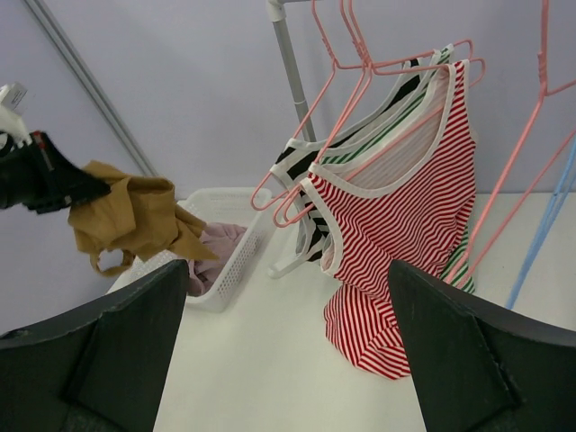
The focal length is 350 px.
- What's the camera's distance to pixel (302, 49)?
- 697 millimeters.
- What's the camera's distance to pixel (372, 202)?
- 508 millimeters.
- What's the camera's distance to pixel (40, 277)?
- 841 millimeters.
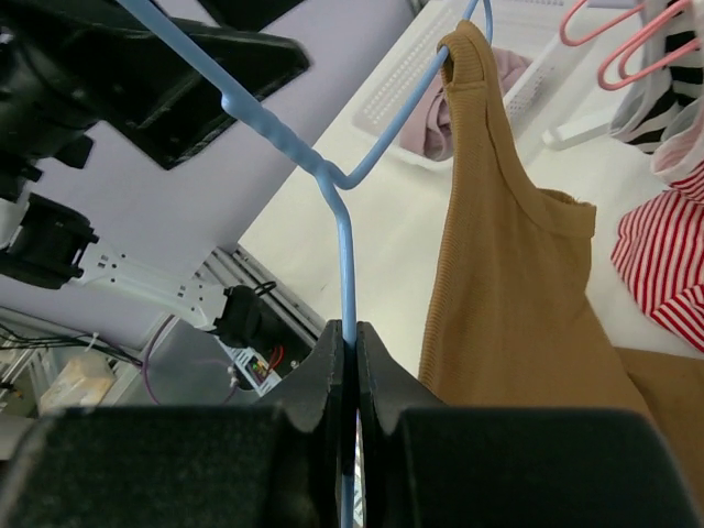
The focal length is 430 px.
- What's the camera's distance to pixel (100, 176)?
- 732 millimeters.
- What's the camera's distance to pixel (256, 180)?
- 942 millimeters.
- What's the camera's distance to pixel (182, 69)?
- 178 millimeters.
